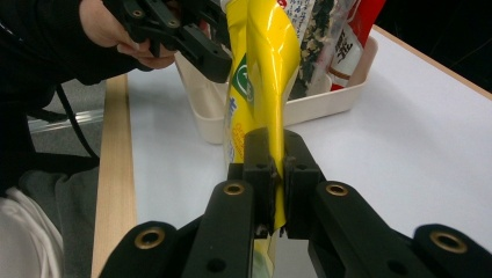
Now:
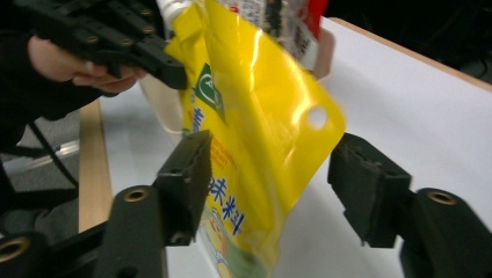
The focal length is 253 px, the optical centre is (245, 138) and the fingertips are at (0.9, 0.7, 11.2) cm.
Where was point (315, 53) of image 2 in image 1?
[357, 59]
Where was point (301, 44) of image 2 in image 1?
[342, 47]
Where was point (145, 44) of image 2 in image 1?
[192, 29]
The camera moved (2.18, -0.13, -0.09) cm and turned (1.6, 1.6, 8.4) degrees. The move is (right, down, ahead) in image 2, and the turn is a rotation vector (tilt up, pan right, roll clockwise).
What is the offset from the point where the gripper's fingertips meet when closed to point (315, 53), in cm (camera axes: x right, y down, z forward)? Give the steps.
In image 1: (357, 59)
Lens distortion: small
With the camera's turn undone = (357, 59) rotated by (-1.6, -1.6, -8.4) degrees = (336, 53)
Disparity in x = 336 - 315 = 21 px
Pixels from centre = 336 - 245 = 91 px
Depth = (focal length × move right - pixels from centre × move ahead) / disparity = (253 × 2.18 - 91 × (-0.09)) / 21 = (551.54 - (-8.19)) / 21 = 559.73 / 21 = 26.7 cm
Right of the camera = (x - centre x) × depth / focal length = (315 - 245) × 26.7 / 253 = 7.4 cm
Down from the camera = (y - centre y) × depth / focal length = (53 - 138) × 26.7 / 253 = -9.0 cm
Offset = (right, down, depth) - fingertips = (7.4, -9.0, 26.7) - (0.9, 0.7, 11.2) = (6.5, -9.7, 15.5) cm
Would the fingertips close on that exact spot? no
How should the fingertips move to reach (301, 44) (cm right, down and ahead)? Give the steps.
In image 1: (342, 47)
Lens distortion: small
With the camera's turn undone = (342, 47) rotated by (-1.6, -1.6, -8.4) degrees = (320, 43)
Disparity in x = 320 - 301 = 19 px
Pixels from centre = 320 - 245 = 75 px
Depth = (focal length × move right - pixels from centre × move ahead) / disparity = (253 × 2.18 - 75 × (-0.09)) / 19 = (551.54 - (-6.75)) / 19 = 558.29 / 19 = 29.4 cm
Right of the camera = (x - centre x) × depth / focal length = (301 - 245) × 29.4 / 253 = 6.5 cm
Down from the camera = (y - centre y) × depth / focal length = (44 - 138) × 29.4 / 253 = -10.9 cm
Offset = (right, down, depth) - fingertips = (6.5, -10.9, 29.4) - (0.9, 0.7, 11.2) = (5.6, -11.6, 18.2) cm
Would the fingertips close on that exact spot? no
